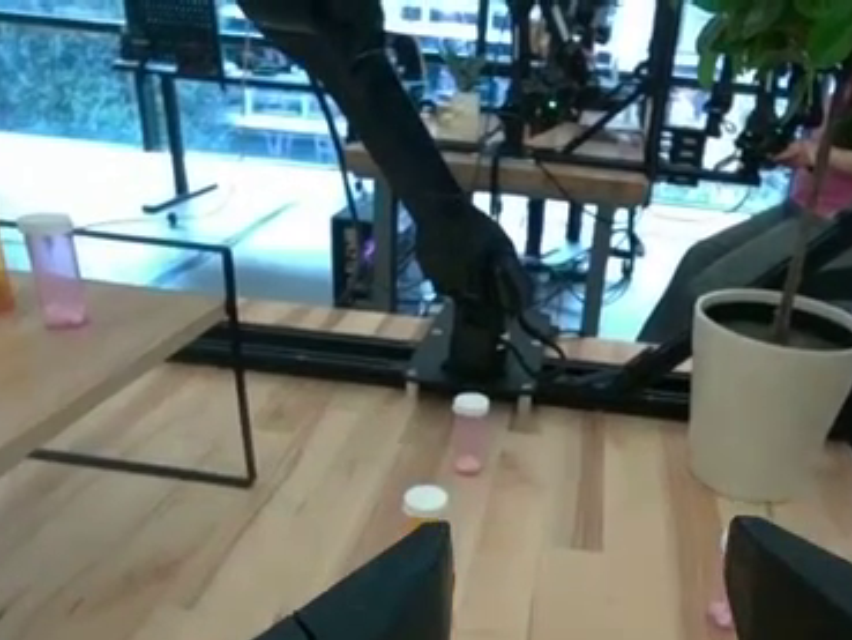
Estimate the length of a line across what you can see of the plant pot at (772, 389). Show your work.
True size: about 11.4 cm
Edges: (690, 392), (845, 399)
Size in the image = sqrt((845 - 690)^2 + (399 - 392)^2) = 155 px
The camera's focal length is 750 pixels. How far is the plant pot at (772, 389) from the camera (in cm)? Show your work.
Distance from the camera = focal length * true size / size in the image = 750 * 11.4 / 155 = 55.2 cm
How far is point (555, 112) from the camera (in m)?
2.236
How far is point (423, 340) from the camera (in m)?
0.760
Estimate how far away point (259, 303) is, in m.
0.893
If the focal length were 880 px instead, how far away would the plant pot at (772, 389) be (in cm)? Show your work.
Distance from the camera = focal length * true size / size in the image = 880 * 11.4 / 155 = 64.7 cm
